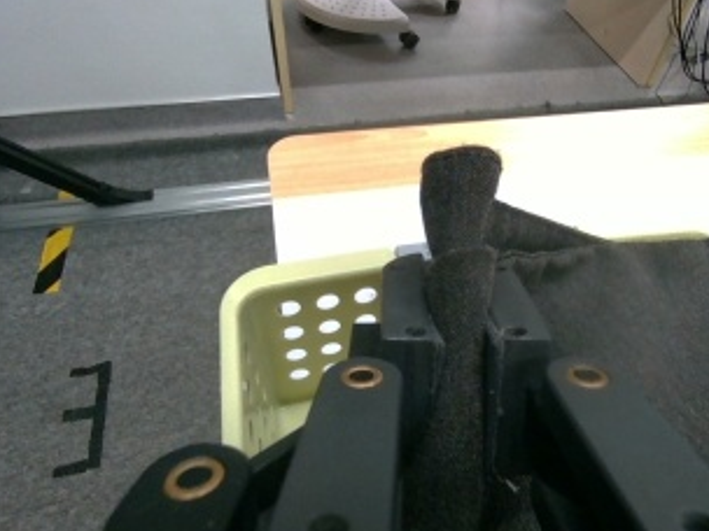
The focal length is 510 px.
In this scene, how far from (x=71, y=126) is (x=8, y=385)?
734 millimetres

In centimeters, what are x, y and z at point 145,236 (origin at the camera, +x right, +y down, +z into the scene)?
(-45.9, -6.4, 115.6)

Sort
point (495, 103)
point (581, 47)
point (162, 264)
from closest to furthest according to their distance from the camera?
point (162, 264)
point (495, 103)
point (581, 47)

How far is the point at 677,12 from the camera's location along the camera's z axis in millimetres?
1396

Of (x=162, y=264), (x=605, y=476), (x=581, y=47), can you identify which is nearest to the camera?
(x=605, y=476)

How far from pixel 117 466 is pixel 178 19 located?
95.8 cm

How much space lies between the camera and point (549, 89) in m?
1.559

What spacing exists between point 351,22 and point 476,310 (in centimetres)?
173.8

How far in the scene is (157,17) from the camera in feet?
3.875

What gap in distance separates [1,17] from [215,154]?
0.503m

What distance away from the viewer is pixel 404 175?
38.5 centimetres

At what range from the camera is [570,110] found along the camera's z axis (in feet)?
4.891

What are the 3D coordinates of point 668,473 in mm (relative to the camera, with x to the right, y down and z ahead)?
(34, 23, 52)

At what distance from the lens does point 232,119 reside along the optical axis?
1.427m

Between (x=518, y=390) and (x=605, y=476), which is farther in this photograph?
(x=518, y=390)

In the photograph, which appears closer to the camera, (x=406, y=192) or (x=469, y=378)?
(x=469, y=378)

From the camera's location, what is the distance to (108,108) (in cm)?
133.2

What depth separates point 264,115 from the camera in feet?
4.735

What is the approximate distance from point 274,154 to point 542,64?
1.552 m

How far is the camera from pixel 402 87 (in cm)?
155.1

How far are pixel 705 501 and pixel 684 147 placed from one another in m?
0.457

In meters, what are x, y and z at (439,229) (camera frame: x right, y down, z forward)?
(0.017, -0.007, 0.100)

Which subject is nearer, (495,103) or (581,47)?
(495,103)
